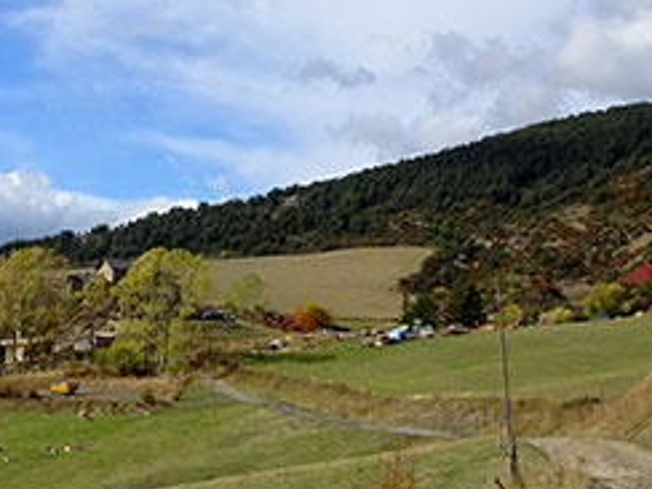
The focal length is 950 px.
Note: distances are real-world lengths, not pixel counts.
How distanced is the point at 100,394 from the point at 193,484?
106ft

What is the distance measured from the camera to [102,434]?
54.4 metres

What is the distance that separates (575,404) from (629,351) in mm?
16027

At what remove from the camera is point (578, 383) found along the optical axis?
1795 inches

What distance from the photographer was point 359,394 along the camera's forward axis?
179ft

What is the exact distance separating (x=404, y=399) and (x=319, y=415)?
16.6 feet

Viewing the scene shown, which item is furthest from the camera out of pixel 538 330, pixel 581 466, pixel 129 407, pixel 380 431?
pixel 538 330

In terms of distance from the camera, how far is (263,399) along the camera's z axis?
61.5m

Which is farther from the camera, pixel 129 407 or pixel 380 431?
pixel 129 407

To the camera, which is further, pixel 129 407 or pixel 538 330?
pixel 538 330

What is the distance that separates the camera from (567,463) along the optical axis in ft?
87.0

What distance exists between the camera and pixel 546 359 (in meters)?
56.6

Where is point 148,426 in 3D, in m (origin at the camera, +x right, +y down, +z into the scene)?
(-10.64, 10.95, 55.34)

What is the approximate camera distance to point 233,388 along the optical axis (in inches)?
2656

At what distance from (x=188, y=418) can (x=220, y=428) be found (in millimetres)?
5630

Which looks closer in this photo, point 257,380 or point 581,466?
point 581,466

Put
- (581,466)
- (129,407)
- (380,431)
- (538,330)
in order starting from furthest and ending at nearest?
(538,330), (129,407), (380,431), (581,466)

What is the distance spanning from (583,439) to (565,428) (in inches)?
143

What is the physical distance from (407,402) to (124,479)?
15302 millimetres

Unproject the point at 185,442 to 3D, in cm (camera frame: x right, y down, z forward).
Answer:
(-756, 1071, 4996)

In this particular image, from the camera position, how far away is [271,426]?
49.2 meters

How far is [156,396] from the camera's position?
213ft

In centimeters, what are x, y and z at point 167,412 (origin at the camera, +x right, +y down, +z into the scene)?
(-1026, 1092, 5980)
